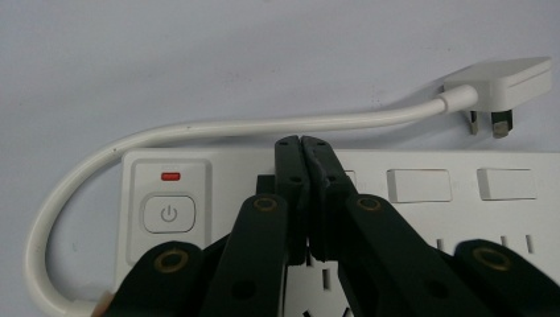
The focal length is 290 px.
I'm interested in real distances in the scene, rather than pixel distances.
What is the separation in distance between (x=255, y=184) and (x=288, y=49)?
80 mm

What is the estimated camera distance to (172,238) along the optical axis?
0.336ft

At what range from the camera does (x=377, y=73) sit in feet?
0.518

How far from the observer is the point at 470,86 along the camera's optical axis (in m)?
0.138

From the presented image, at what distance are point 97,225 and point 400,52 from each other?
0.582ft

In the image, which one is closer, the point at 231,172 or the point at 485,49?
the point at 231,172

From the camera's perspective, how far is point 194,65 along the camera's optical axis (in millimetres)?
143

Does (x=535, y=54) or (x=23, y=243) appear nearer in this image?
(x=23, y=243)

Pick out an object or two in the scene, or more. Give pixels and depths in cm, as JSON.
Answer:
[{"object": "strip", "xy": [421, 223], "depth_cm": 11.8}, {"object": "power button", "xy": [168, 213], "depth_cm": 10.3}]

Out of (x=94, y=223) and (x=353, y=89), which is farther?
(x=353, y=89)

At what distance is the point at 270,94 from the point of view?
14.6cm

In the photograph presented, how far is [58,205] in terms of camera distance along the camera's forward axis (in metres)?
0.118

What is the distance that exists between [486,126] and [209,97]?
154mm

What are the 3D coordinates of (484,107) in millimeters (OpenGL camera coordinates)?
(98, 25, -137)

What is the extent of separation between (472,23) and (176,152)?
0.188 metres

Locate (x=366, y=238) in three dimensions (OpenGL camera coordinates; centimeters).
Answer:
(1.9, -1.7, -6.2)

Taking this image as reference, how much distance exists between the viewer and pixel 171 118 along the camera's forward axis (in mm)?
136

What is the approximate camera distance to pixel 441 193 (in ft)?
0.400
